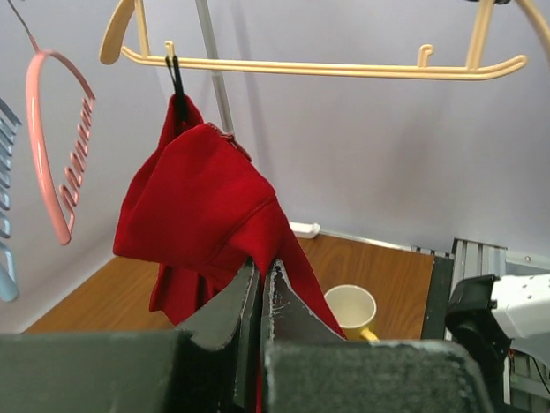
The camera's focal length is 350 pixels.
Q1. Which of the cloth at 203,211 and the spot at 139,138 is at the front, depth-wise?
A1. The cloth at 203,211

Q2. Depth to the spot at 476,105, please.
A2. About 58.8cm

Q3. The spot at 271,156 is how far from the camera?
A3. About 85.4cm

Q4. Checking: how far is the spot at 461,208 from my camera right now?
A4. About 69.9cm

